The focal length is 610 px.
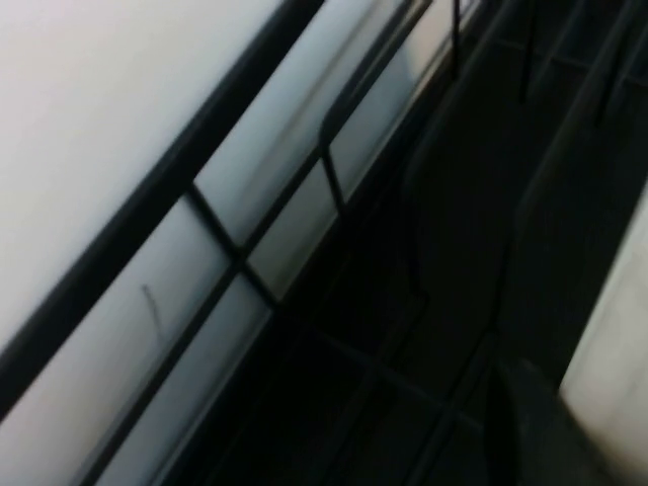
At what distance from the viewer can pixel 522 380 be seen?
10.3 centimetres
